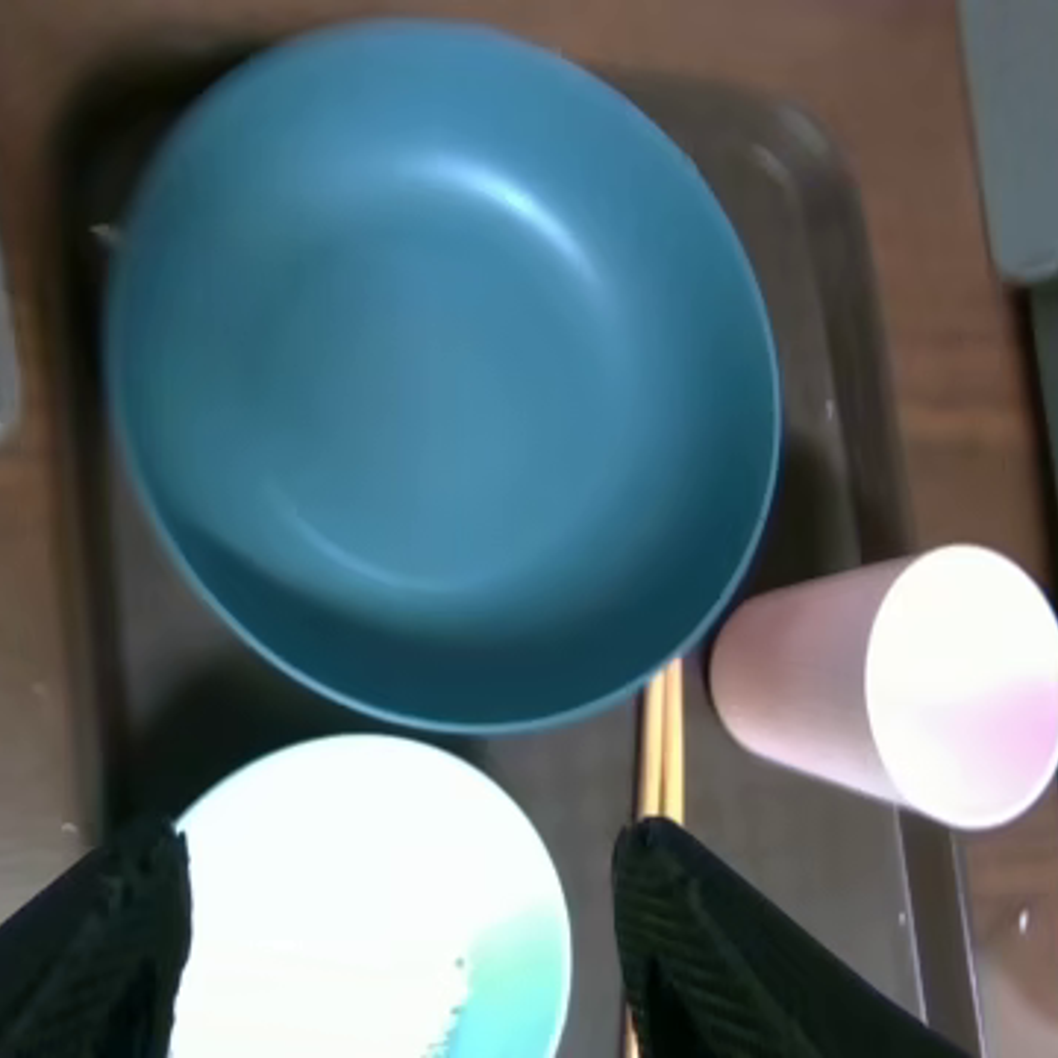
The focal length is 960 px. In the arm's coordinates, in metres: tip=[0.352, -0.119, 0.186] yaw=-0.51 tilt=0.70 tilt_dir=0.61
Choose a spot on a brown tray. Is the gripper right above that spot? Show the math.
Brown tray: pixel (192, 706)
Spot straight below the gripper: (164, 745)
Error right in the image ≈ 0.007 m
Error up in the image ≈ 0.011 m
Image right, in the arm's axes = (cos(yaw), sin(yaw)) = (cos(-0.51), sin(-0.51)) = (0.873, -0.488)
Image up, in the arm's axes = (-sin(yaw), cos(yaw)) = (0.488, 0.873)
Move = error right × image right + error up × image up = 0.007 × (0.873, -0.488) + 0.011 × (0.488, 0.873) = (0.011, 0.006) m
Target = tip + move = (0.352, -0.119) + (0.011, 0.006) = (0.363, -0.113) m
Distance to move = √(0.011² + 0.006²) = 0.013 m
Lined up (within 0.02 m)? 0.013 < 0.02, so yes
